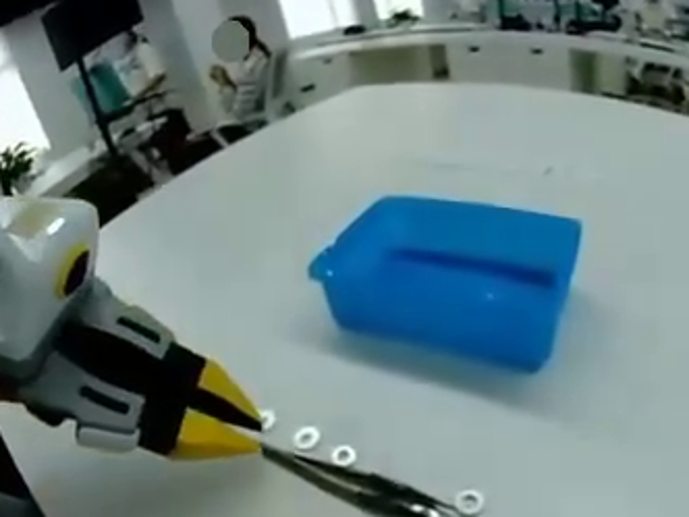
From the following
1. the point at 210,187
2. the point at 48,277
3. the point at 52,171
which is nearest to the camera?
the point at 48,277

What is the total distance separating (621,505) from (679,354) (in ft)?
0.411

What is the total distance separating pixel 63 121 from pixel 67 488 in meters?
4.589

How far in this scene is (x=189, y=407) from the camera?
0.676 ft

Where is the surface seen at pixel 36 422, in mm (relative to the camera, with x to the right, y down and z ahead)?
(-289, 127, 313)

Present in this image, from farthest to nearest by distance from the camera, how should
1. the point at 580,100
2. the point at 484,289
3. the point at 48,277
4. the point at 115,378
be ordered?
the point at 580,100, the point at 484,289, the point at 115,378, the point at 48,277

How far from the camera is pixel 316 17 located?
509.3 centimetres

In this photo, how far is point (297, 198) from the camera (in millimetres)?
548

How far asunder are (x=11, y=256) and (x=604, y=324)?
332 millimetres

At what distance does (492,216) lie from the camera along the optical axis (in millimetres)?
319

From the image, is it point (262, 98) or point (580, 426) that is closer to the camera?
point (580, 426)

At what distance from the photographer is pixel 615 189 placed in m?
0.425

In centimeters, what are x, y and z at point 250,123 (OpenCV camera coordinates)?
(-47.4, -71.2, 215.4)

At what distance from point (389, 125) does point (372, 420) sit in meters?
0.616

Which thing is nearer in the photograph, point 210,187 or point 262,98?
point 210,187

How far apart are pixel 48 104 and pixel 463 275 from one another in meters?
4.675

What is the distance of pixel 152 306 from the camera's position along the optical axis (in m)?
0.416

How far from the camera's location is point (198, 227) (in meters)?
0.555

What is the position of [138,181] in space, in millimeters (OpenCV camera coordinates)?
(-1098, -475, 2188)

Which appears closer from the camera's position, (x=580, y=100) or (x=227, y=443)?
(x=227, y=443)

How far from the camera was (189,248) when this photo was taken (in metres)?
0.505

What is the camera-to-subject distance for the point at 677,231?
341 mm

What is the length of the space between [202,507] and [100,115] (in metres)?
1.821
